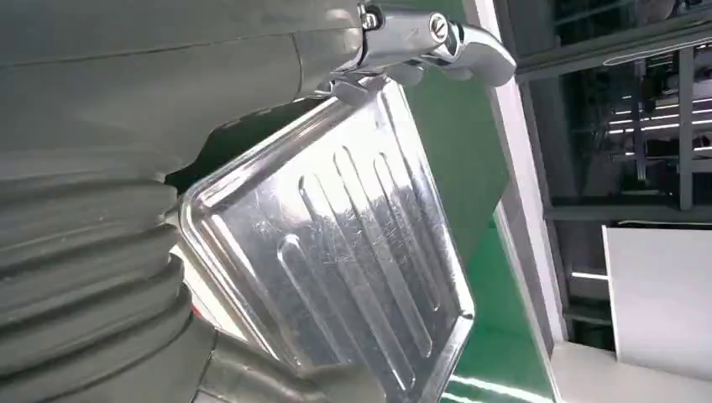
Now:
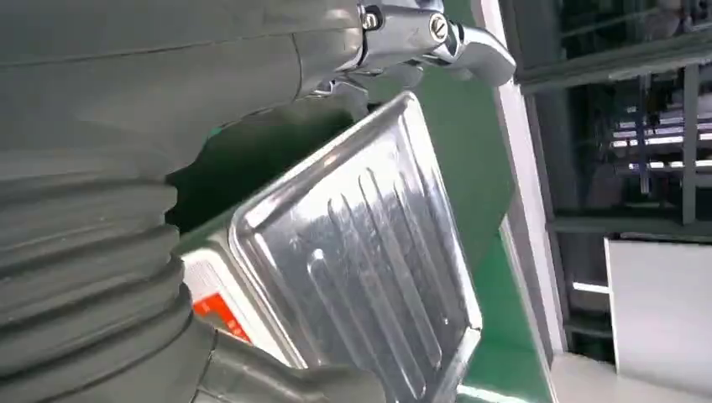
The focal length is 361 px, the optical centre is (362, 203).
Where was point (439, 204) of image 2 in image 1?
[425, 187]
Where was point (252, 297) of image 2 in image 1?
[215, 285]
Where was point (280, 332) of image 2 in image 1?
[246, 322]
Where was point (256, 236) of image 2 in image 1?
[214, 217]
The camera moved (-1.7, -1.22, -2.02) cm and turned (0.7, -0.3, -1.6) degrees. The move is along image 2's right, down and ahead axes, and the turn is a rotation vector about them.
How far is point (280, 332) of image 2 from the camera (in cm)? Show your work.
In image 1: (246, 322)
Lens distortion: small
Without the rotation = (246, 322) rotated by (-0.7, 0.3, 1.6) degrees = (244, 323)
Shift in x = 244 - 280 = -36 px
Pixels from centre = 244 - 362 = -118 px
Depth = (focal length * move right - pixels from centre * move ahead) / shift = (361 * (-1.7) - (-118) * (-2.02)) / (-36) = (-613.7 - 238.36) / (-36) = -852.06 / (-36) = 23.7 cm
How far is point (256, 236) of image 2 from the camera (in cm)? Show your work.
In image 1: (214, 217)
Lens distortion: small
Without the rotation = (214, 217) rotated by (-0.7, 0.3, 1.6) degrees = (216, 217)
Shift in x = 216 - 256 = -40 px
Pixels from centre = 216 - 362 = -146 px
Depth = (focal length * move right - pixels from centre * move ahead) / shift = (361 * (-1.7) - (-146) * (-2.02)) / (-40) = (-613.7 - 294.92) / (-40) = -908.62 / (-40) = 22.7 cm
